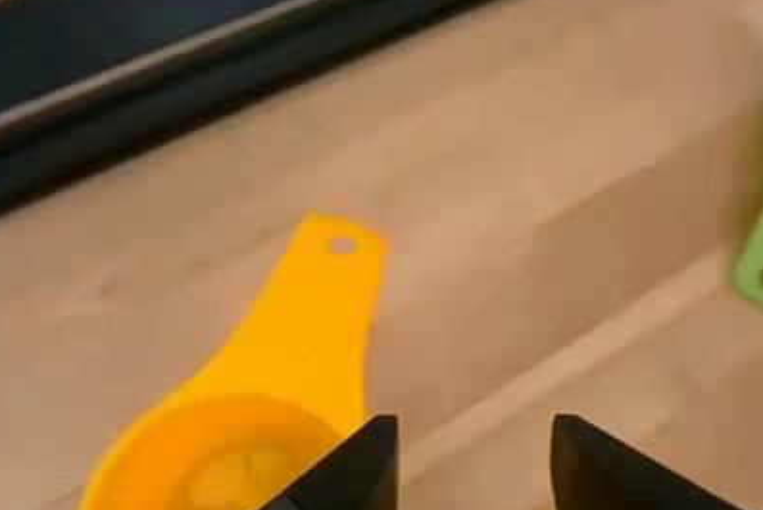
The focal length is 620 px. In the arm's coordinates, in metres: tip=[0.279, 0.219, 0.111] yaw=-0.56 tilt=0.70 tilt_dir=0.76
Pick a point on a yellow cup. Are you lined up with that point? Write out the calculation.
Yellow cup: pixel (270, 408)
Where the gripper would land if lowered vertically: (378, 487)
Gap right in the image ≈ -0.038 m
Gap up in the image ≈ 0.017 m
Image right, in the arm's axes = (cos(yaw), sin(yaw)) = (cos(-0.56), sin(-0.56)) = (0.847, -0.531)
Image up, in the arm's axes = (-sin(yaw), cos(yaw)) = (0.531, 0.847)
Move = gap right × image right + gap up × image up = -0.038 × (0.847, -0.531) + 0.017 × (0.531, 0.847) = (-0.023, 0.035) m
Target = tip + move = (0.279, 0.219) + (-0.023, 0.035) = (0.256, 0.254) m
Distance to move = √((-0.023)² + 0.035²) = 0.042 m
Lined up (within 0.02 m)? 0.042 ≥ 0.02, so no
